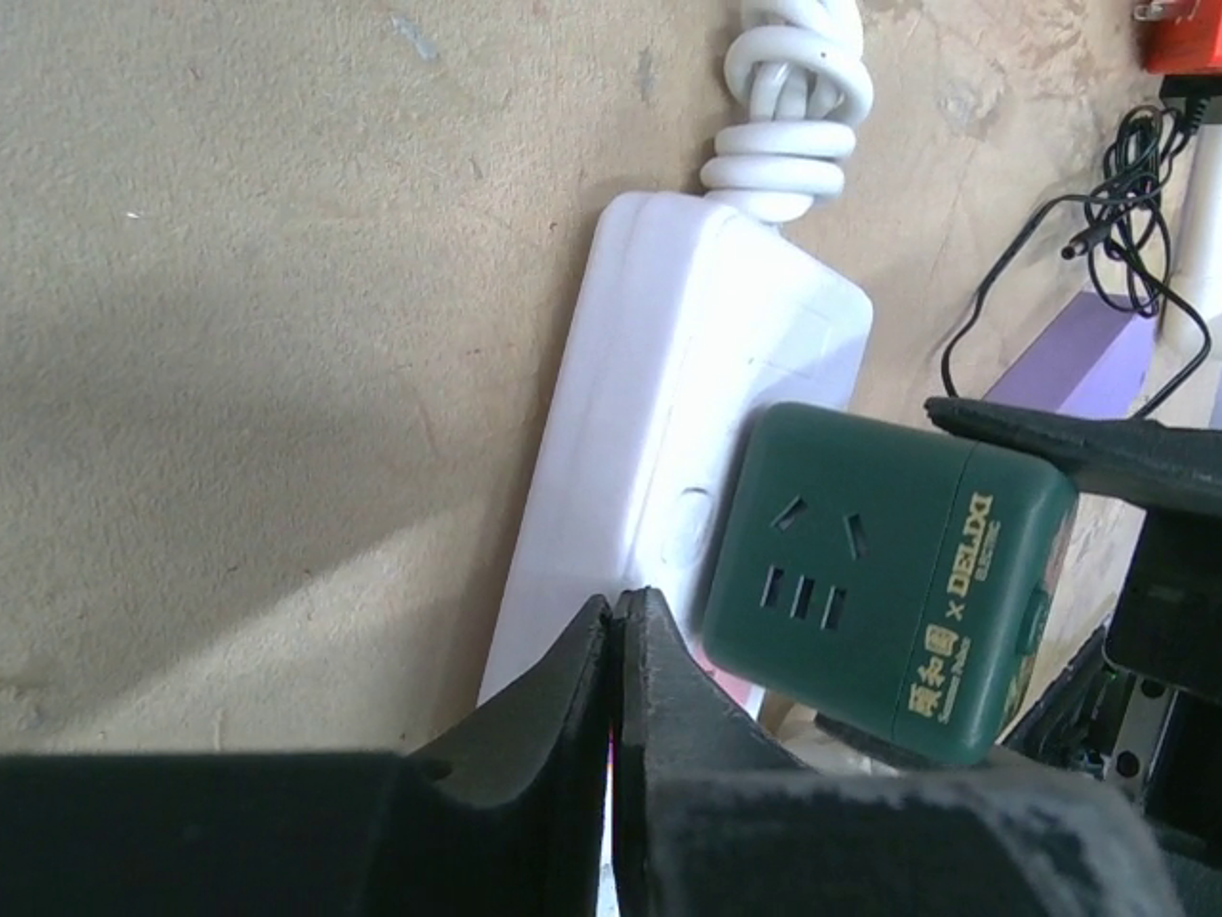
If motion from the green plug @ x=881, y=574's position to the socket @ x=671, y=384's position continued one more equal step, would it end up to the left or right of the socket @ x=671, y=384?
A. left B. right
A
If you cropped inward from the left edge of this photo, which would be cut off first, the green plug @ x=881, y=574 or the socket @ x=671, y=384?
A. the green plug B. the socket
B
